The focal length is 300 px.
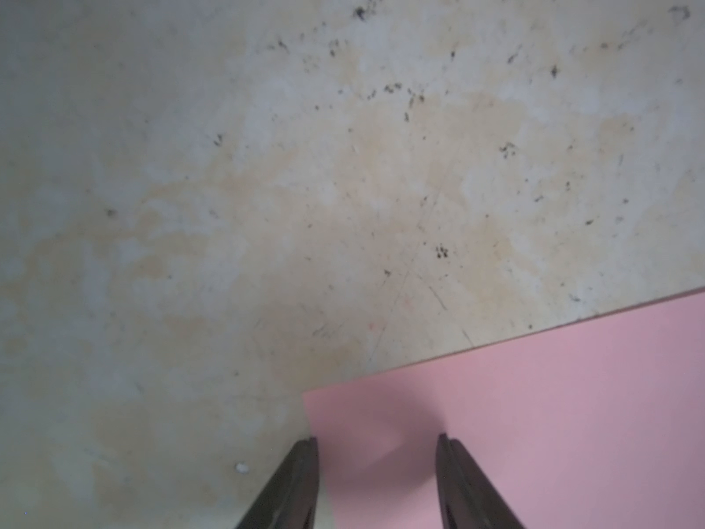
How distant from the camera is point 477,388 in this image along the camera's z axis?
0.286 feet

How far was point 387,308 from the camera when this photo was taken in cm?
8.6

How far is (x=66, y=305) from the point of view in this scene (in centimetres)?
8.7

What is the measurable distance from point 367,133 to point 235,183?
0.127 ft

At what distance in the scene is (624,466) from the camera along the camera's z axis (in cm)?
8.9

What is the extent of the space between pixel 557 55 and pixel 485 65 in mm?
20

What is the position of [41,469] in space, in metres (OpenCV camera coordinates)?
(-0.093, 0.057, 0.091)

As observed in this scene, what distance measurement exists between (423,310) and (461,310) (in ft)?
0.04

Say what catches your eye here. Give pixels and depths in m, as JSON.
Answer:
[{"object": "paper", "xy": [576, 411], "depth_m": 0.087}]

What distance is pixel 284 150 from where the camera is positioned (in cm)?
8.3

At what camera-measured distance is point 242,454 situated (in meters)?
0.09

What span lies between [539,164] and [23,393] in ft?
0.53

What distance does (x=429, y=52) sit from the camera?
0.265ft

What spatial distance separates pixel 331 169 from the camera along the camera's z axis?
0.274 ft

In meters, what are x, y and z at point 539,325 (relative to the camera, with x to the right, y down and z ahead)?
(0.057, 0.018, 0.086)
